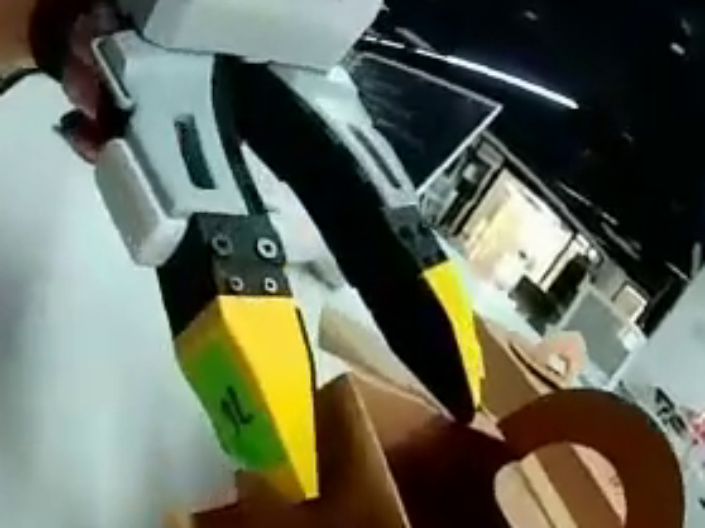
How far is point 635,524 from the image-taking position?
11.3 centimetres

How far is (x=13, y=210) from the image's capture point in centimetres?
26.4

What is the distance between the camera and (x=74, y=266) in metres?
0.252

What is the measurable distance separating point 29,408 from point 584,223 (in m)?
5.581

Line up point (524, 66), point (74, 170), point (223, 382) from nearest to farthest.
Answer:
1. point (223, 382)
2. point (74, 170)
3. point (524, 66)

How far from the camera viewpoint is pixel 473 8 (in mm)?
4182

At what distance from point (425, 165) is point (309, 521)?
575 millimetres

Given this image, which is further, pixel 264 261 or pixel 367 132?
pixel 367 132

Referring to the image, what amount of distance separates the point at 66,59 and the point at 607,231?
557.4cm

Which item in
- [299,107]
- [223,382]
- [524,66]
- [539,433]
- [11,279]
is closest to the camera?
[223,382]

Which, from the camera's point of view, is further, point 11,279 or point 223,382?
point 11,279

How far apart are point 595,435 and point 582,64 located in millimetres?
4448

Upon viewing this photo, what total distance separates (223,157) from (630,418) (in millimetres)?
126

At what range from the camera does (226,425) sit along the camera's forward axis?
0.116 meters

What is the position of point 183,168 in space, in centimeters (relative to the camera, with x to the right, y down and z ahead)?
(-3.9, -2.4, 12.3)

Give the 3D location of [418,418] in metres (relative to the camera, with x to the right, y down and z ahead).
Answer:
(0.021, 0.045, 0.154)

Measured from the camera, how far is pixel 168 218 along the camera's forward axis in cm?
11.6

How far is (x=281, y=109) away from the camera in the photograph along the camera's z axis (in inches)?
6.99

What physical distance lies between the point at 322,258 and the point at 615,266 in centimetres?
532.6

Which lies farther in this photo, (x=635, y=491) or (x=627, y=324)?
(x=627, y=324)

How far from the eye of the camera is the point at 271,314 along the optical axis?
4.62 inches

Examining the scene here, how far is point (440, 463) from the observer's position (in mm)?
160

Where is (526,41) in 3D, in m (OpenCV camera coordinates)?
(1.583, -1.912, 4.131)
